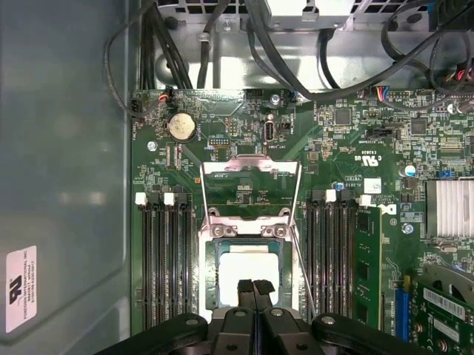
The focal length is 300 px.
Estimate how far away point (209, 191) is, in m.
0.225
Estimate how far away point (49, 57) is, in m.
0.130
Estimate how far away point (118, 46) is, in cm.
20.6
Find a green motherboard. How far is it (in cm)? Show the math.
Position in the image: (366, 157)
Opposite edges: (131, 211), (435, 214)
Size in pixels = √((435 − 131)² + (214 − 211)²) = 304 px
Actual size ≈ 22.8 cm
Distance = focal length × actual size ÷ size in pixels = 300 × 22.8 ÷ 304 = 22.5 cm
